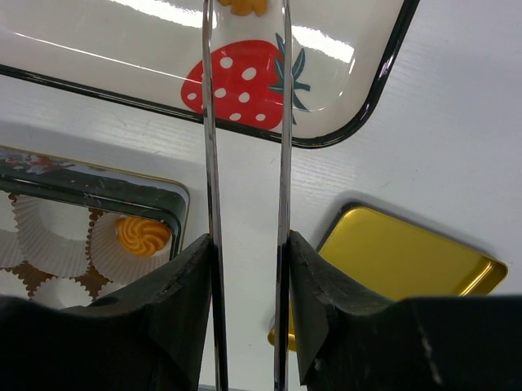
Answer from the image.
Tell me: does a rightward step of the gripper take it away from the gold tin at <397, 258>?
no
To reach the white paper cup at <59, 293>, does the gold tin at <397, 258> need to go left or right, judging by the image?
left
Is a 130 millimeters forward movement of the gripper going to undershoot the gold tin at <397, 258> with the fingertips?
no
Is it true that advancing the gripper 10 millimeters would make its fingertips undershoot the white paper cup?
yes
